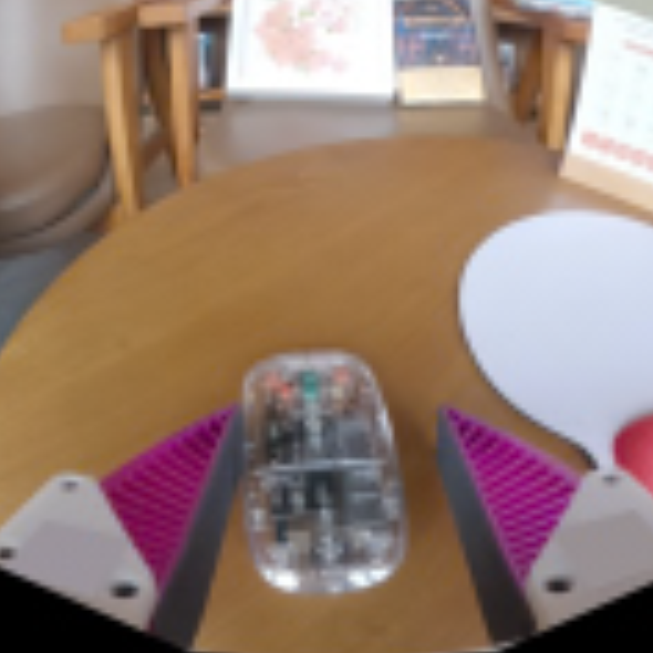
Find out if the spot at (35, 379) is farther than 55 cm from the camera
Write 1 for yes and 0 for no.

0

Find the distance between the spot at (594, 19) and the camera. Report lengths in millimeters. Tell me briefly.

The spot at (594, 19) lies at roughly 290 mm from the camera.

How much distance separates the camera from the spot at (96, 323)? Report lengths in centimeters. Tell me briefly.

Measured from the camera, the spot at (96, 323) is 26.2 cm away.

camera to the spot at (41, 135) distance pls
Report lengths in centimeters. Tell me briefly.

Along the camera's viewing axis, the spot at (41, 135) is 69.9 cm out.

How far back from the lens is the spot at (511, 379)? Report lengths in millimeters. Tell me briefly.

The spot at (511, 379) is at a depth of 234 mm.

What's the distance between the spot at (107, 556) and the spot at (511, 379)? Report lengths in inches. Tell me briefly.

The distance from the spot at (107, 556) to the spot at (511, 379) is 8.1 in.

